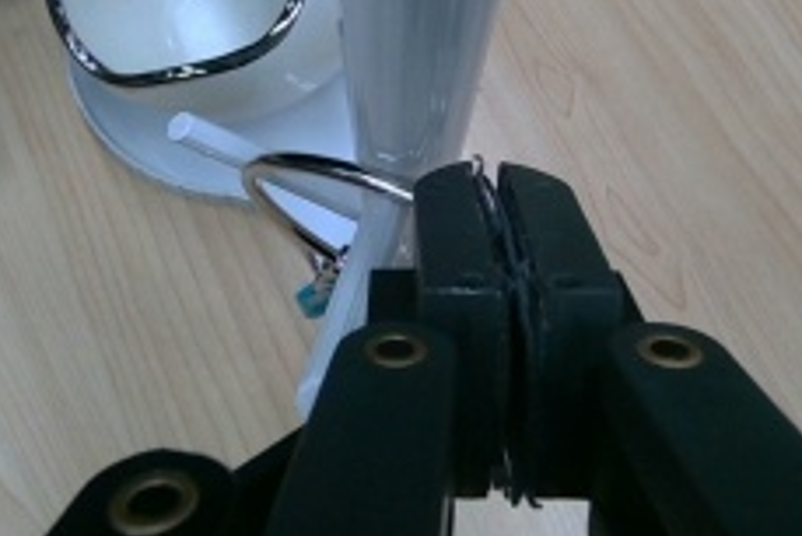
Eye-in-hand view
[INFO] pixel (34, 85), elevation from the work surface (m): 0.000
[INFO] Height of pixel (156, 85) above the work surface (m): 0.080
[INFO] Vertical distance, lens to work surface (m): 0.322
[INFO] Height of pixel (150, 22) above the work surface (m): 0.031
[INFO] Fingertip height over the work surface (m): 0.214
